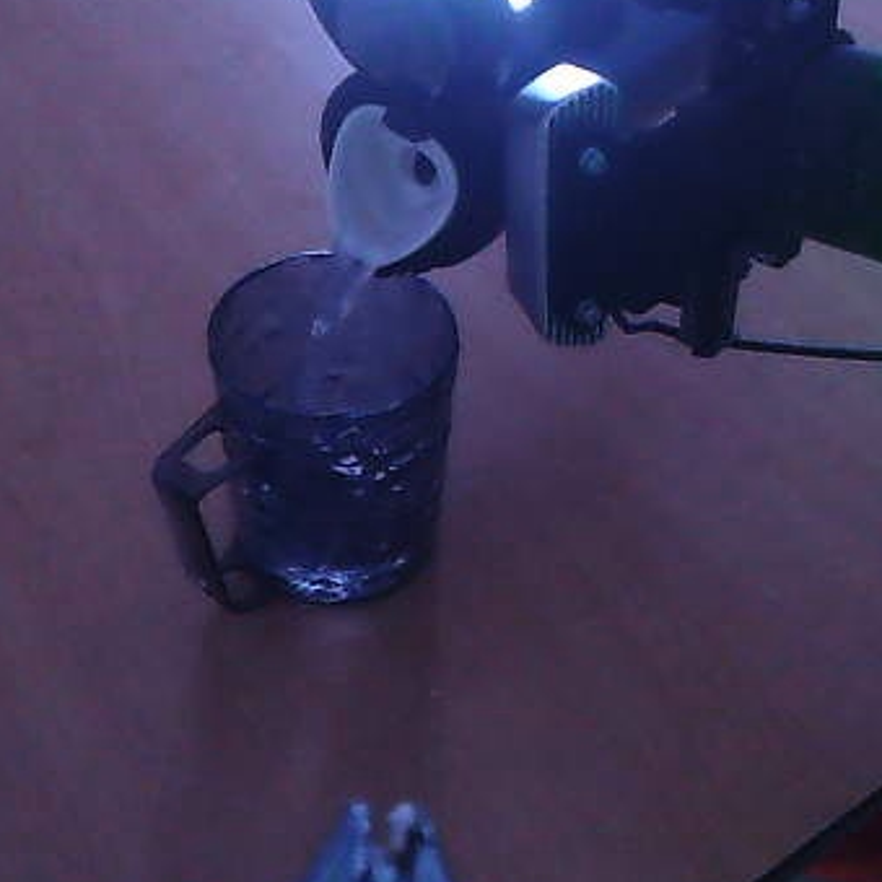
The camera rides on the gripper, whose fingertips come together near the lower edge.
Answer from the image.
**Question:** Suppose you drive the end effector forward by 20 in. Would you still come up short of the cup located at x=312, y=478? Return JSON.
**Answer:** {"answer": false}

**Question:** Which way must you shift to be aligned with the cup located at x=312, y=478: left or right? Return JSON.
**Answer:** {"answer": "left"}

